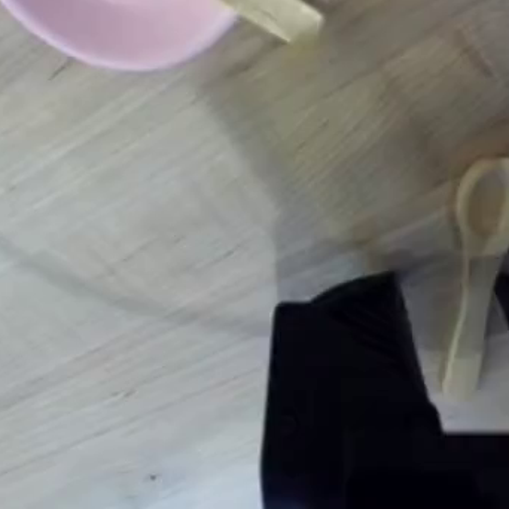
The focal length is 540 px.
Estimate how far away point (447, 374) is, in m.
0.229
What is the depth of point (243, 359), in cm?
22.6
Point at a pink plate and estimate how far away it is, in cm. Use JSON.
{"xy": [128, 20], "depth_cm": 15.4}
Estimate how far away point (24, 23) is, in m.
0.149
